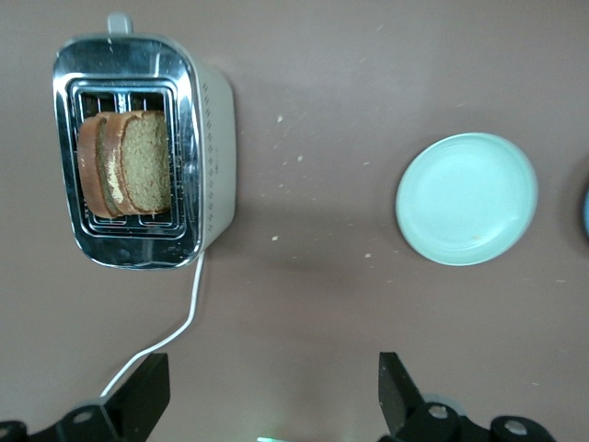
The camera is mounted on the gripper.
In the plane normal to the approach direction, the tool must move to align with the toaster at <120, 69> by 167 millimeters to the left and 200 millimeters up.
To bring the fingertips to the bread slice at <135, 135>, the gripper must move 148 millimeters to the left, 133 millimeters up and 193 millimeters forward.
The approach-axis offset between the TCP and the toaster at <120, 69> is 206 millimeters.
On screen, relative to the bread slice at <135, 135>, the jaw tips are lower.
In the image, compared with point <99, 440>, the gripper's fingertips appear higher.
